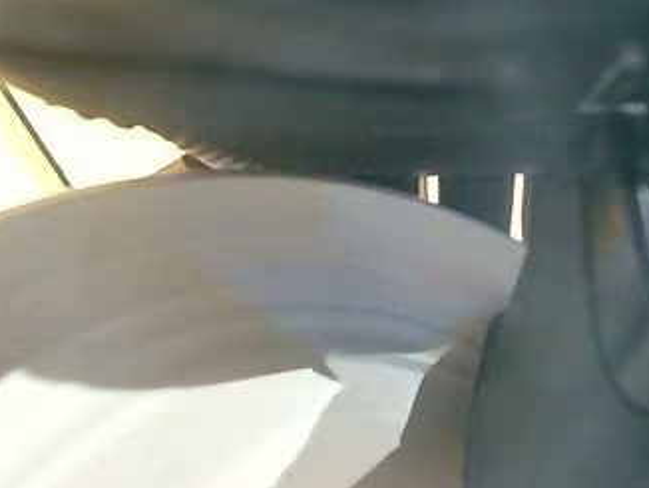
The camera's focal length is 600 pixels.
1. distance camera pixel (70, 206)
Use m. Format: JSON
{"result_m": 0.088}
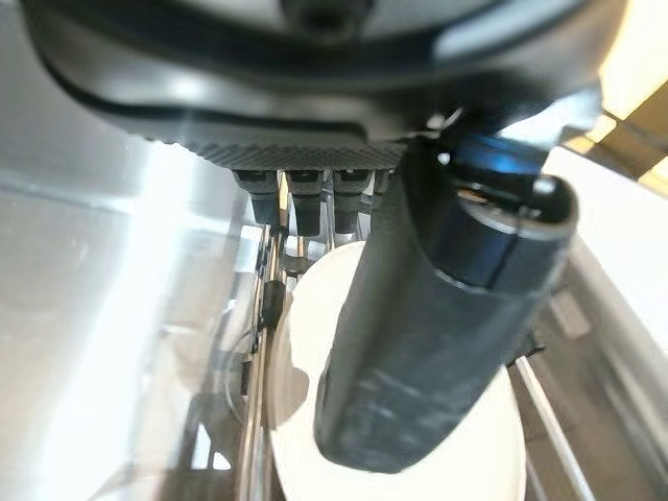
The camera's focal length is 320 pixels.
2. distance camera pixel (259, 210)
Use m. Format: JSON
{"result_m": 0.156}
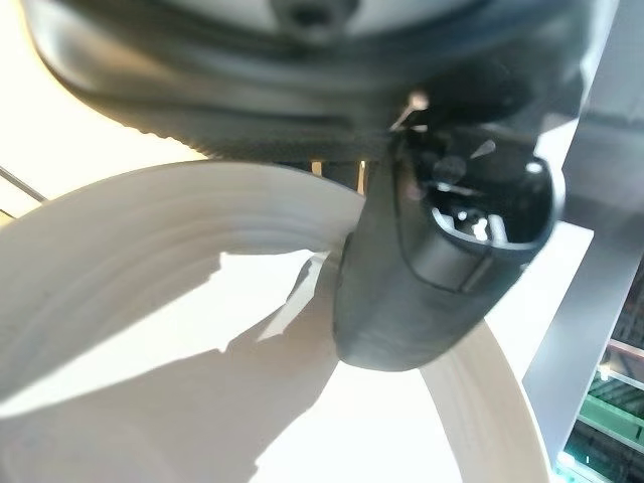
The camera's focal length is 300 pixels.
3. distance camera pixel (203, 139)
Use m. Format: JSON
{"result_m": 0.075}
